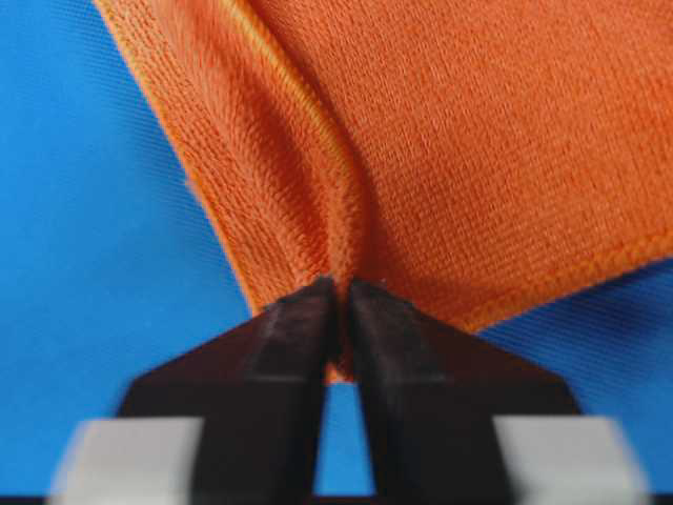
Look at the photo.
point <589, 104> camera range ... 15.1 cm
point <167, 421> or point <638, 290> nearer camera ... Point <167, 421>
less depth (point <146, 334> vs the towel at <472, 136>) ... The towel at <472, 136>
camera depth of point <337, 106> ... 16.7 cm
point <628, 358> or point <69, 411> nearer camera ... Point <628, 358>
dist the towel at <472, 136> to point <146, 334> ... 10.9 cm
